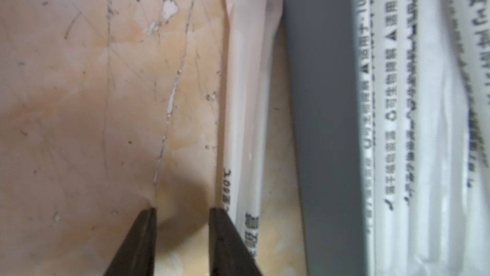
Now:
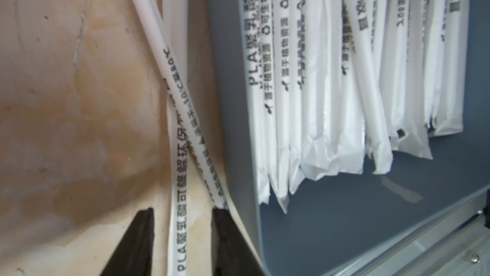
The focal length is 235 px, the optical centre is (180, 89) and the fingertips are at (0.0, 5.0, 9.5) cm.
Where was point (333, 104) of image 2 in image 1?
[453, 222]
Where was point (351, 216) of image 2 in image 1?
out of view
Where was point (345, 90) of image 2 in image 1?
[470, 205]
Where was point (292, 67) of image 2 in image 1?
[398, 182]
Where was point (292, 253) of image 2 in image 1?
out of view
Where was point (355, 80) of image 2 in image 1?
[485, 194]
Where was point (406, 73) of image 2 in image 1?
out of view
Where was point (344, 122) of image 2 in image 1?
[468, 242]
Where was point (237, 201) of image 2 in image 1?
out of view
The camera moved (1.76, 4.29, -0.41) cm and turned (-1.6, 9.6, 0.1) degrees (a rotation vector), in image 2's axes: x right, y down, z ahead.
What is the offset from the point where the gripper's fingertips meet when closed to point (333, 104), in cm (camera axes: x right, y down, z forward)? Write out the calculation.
Match in image 1: (453, 222)
Lens distortion: small
Corrected for the turn = (453, 222) rotated by (1.6, -9.6, -0.1) degrees = (372, 194)
Parallax in y = 194 - 104 = 90 px
Pixels from centre = 194 - 89 = 105 px
Depth = (focal length * move down - pixels from centre * move ahead) / parallax = (235 * 4.29 - 105 * (-0.41)) / 90 = (1008.15 - (-43.05)) / 90 = 1051.2 / 90 = 11.7 cm
Right of the camera = (x - centre x) * depth / focal length = (333 - 180) * 11.7 / 235 = 7.6 cm
Down from the camera = (y - centre y) * depth / focal length = (104 - 89) * 11.7 / 235 = 0.7 cm
Offset = (right, down, depth) - fingertips = (7.6, 0.7, 11.7) - (0.0, 5.0, 9.5) = (7.6, -4.3, 2.2) cm
If I closed now, would that point be between the fingertips? no
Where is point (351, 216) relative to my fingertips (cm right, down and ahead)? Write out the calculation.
Match in image 1: out of view, so can't triangulate
Depth by eye ≈ 12.4 cm
Right of the camera ≈ 9.1 cm
Down from the camera ≈ 6.3 cm
Offset = (right, down, depth) - fingertips = (9.1, 6.3, 12.4) - (0.0, 5.0, 9.5) = (9.1, 1.3, 2.9) cm
If I closed now, would that point be between the fingertips? no
